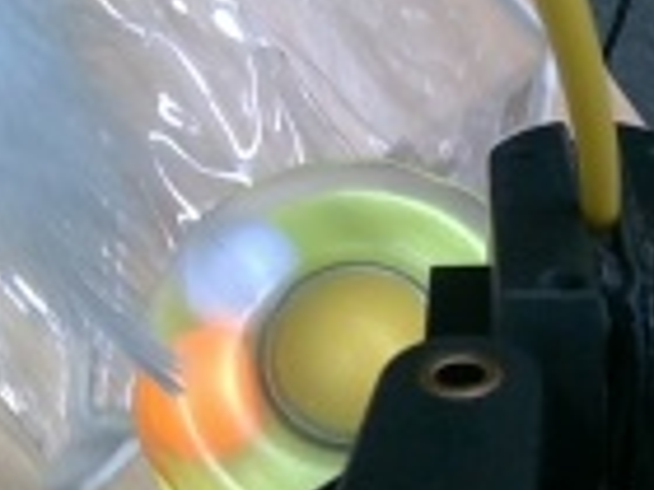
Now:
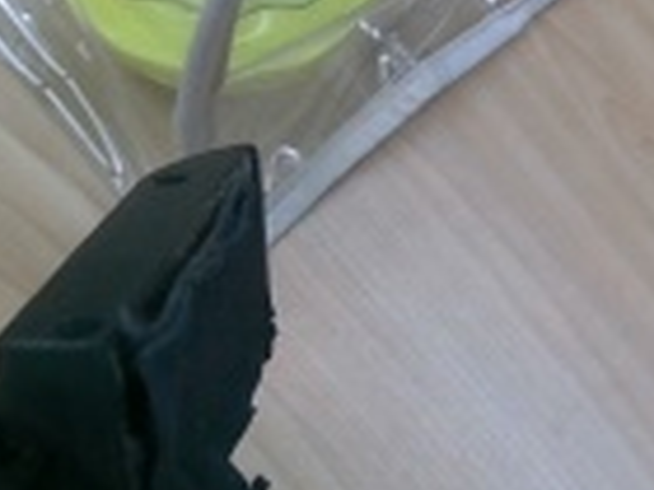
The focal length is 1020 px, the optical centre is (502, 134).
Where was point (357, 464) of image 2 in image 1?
out of view
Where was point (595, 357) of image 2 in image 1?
out of view
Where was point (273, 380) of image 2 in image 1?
out of view
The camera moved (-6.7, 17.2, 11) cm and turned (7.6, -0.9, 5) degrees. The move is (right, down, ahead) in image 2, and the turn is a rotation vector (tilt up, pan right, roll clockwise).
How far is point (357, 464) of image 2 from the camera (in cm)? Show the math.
Same point in image 1: out of view, so can't triangulate
Depth ≈ 27.8 cm
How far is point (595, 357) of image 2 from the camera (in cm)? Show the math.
Same point in image 1: out of view, so can't triangulate
Depth ≈ 31.8 cm
